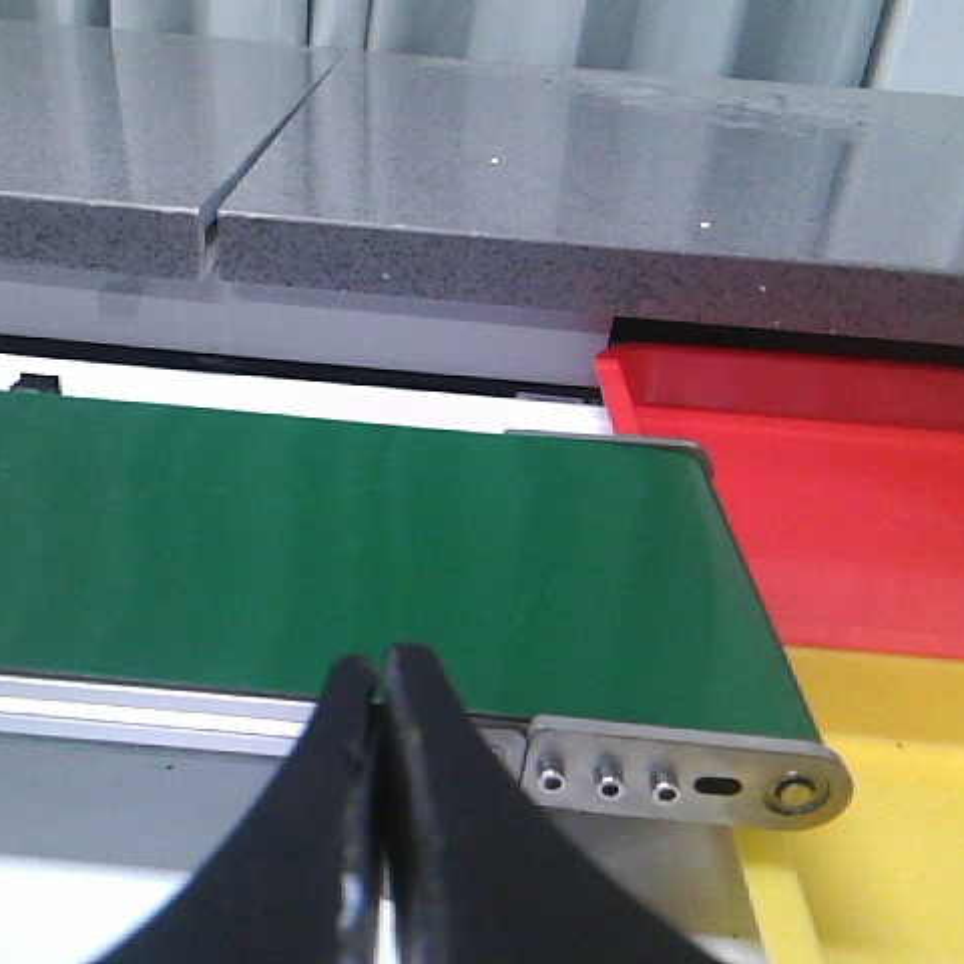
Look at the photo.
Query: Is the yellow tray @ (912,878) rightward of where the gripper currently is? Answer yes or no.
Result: yes
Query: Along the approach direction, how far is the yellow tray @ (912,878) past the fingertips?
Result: 5.4 in.
